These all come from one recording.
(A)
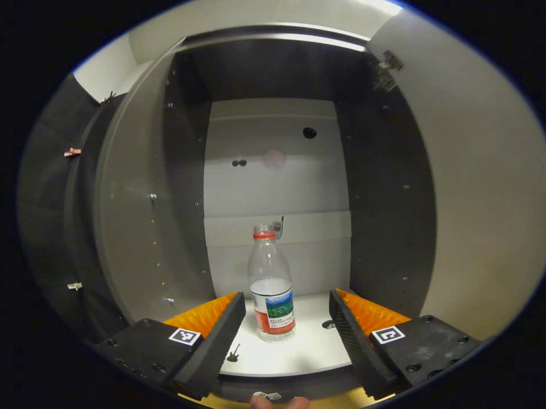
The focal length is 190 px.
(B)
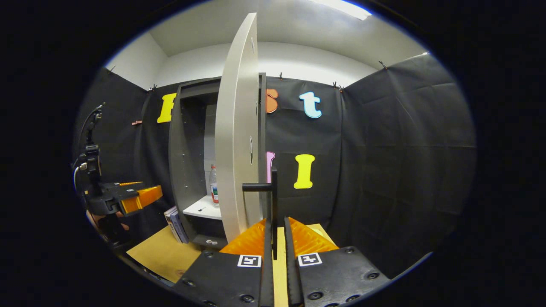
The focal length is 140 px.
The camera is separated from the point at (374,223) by 65.6 centimeters.
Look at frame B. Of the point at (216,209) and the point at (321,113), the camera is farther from the point at (321,113).
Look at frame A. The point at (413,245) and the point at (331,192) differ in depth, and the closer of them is the point at (413,245).
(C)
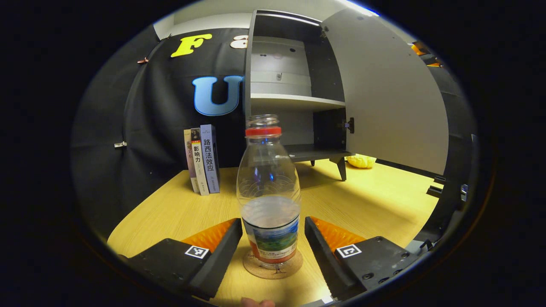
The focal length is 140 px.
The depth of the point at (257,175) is 10.8 centimeters.
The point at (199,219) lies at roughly 27.5 centimeters from the camera.
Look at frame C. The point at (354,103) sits 36.4 centimeters from the camera.
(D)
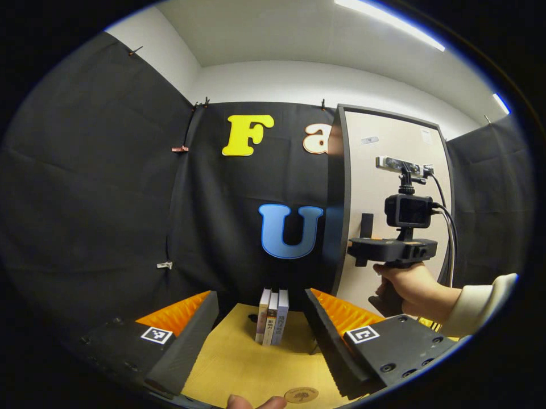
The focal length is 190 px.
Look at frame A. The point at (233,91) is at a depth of 38.4 centimeters.
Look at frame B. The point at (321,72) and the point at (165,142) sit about 168.4 centimeters from each other.
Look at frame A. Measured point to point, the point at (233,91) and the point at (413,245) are 54.1 centimeters apart.
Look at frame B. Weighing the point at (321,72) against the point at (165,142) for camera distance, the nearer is the point at (165,142).
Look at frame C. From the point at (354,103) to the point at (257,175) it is 44.1 centimeters.
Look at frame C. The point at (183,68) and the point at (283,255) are 105.0 centimeters apart.
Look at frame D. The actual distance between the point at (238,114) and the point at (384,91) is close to 119.4 centimeters.
